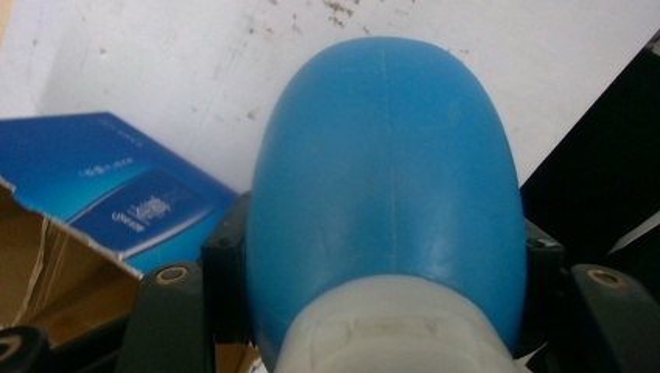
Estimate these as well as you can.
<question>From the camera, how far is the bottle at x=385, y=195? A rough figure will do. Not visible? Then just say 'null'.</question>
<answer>about 7 centimeters</answer>
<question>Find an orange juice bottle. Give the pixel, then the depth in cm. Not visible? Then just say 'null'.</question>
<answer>null</answer>
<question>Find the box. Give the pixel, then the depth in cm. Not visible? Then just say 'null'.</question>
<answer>x=109, y=182, 25 centimeters</answer>
